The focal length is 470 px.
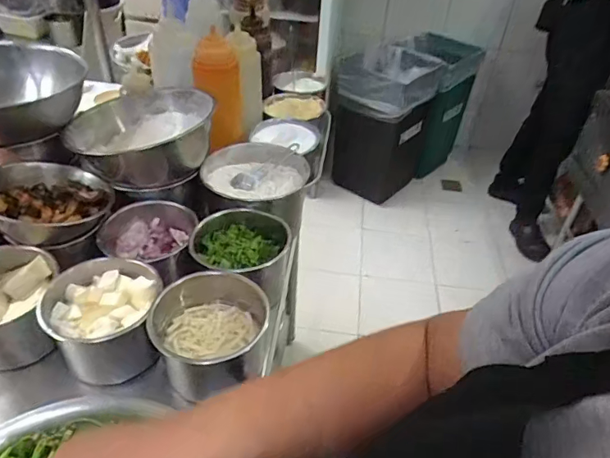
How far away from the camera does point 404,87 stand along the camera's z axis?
192.5 centimetres

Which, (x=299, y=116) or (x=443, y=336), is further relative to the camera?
(x=299, y=116)

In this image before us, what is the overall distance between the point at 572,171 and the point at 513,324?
2058 millimetres

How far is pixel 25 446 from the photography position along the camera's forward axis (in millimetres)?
392

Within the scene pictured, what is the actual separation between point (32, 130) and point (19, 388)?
318mm

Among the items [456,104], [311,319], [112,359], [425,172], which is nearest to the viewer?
[112,359]

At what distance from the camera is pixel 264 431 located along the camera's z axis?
0.963 feet

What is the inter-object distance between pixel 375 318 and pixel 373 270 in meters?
0.243

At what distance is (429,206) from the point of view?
237.8cm

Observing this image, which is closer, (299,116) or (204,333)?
(204,333)

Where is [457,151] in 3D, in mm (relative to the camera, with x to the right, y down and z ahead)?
(879, -446, 2687)

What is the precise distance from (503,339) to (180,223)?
1.618 feet

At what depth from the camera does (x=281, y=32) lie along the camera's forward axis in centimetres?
169.9

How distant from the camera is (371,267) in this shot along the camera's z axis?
1989 millimetres

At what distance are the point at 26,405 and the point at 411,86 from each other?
1.791m

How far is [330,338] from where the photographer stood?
1637mm

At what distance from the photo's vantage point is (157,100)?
2.301 ft

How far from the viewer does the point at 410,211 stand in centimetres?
218.0

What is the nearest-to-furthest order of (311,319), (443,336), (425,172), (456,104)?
(443,336) < (311,319) < (456,104) < (425,172)

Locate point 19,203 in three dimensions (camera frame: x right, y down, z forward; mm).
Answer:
(-356, -31, 583)

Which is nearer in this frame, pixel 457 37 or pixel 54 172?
pixel 54 172

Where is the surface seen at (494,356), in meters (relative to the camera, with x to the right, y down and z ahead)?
(0.105, 0.070, 0.257)

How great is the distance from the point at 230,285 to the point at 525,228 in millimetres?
1959
